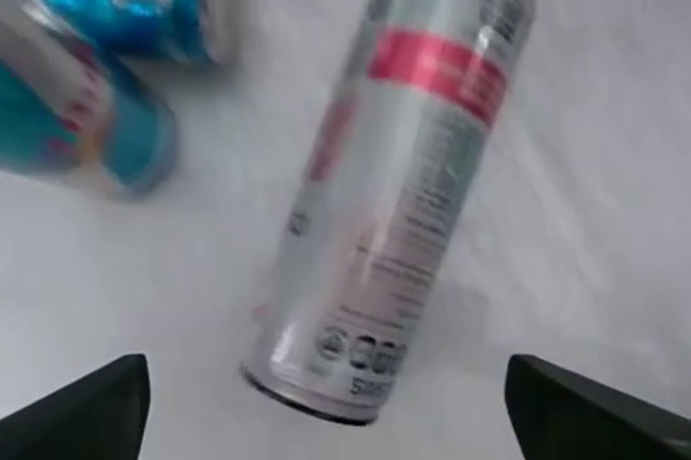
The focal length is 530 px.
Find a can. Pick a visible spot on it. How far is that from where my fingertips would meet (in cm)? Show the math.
Where the fingertips would meet: at (337, 378), depth ≈ 10.9 cm
Can: at (437, 47), depth ≈ 15.8 cm
Forward = object depth − fingertip depth = 15.8 − 10.9 = 4.9 cm
Right of the fingertips ≈ 3.5 cm
Down from the fingertips ≈ -9.2 cm
Straight-line distance = √(forward² + right² + down²) = √(4.9² + 3.5² + (-9.2)²) = 11.0 cm
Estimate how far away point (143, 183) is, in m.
0.222
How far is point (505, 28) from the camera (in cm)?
15.9
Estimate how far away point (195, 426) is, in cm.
23.7
